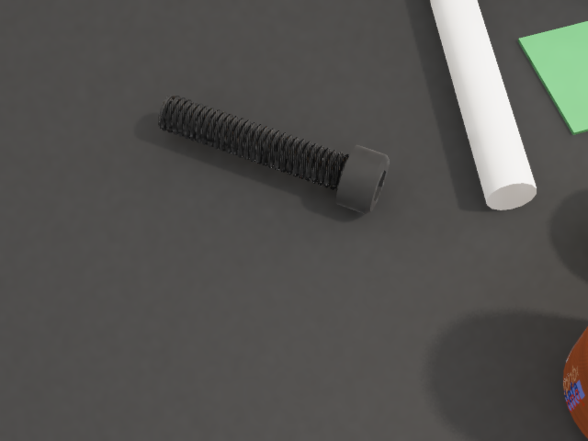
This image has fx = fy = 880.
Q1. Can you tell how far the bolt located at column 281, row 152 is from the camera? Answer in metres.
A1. The depth is 0.437 metres.

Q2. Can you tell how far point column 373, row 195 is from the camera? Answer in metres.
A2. The depth is 0.423 metres.

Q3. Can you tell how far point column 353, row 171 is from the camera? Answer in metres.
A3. The depth is 0.422 metres.

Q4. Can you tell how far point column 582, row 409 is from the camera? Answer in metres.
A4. The depth is 0.373 metres.

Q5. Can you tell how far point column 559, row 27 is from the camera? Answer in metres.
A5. The depth is 0.508 metres.

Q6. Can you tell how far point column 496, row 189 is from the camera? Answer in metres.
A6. The depth is 0.427 metres.

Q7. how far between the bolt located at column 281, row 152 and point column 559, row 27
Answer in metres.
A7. Best guess: 0.190 metres.

